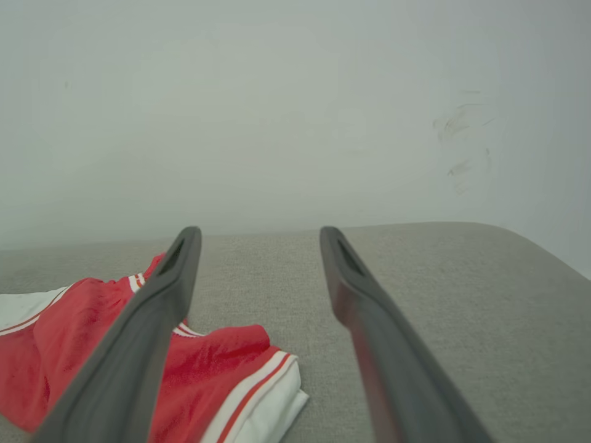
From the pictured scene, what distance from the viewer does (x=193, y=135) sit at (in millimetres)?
576

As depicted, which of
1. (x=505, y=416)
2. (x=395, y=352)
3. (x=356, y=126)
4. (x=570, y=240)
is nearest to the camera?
(x=395, y=352)

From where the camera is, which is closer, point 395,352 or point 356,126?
point 395,352

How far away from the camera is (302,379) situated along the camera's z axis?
0.759 ft

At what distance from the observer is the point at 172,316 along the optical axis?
0.077 m

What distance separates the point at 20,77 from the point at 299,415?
74.7 cm

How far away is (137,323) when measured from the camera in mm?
67

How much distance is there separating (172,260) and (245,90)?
21.00 inches

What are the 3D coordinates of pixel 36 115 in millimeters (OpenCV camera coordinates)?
(-529, -219, 537)

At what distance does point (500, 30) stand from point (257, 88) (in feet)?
1.425

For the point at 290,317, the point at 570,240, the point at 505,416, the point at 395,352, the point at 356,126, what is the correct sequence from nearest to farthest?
the point at 395,352
the point at 505,416
the point at 290,317
the point at 356,126
the point at 570,240

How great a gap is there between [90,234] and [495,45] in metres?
0.905

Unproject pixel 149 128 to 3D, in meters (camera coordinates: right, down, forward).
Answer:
(-0.291, -0.186, 0.565)

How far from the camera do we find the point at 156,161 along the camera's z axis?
59.2 centimetres

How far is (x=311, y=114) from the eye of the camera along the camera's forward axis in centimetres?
57.6

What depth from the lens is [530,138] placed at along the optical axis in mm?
623

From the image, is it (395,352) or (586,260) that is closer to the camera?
(395,352)

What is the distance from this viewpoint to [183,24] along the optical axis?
49.9 cm

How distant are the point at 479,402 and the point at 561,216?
66.7cm

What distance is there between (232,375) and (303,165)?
0.472 m

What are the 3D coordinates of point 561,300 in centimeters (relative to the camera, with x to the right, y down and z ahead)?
(25.9, 7.7, 31.4)

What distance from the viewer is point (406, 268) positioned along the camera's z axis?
364 mm

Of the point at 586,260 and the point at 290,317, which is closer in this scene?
the point at 290,317
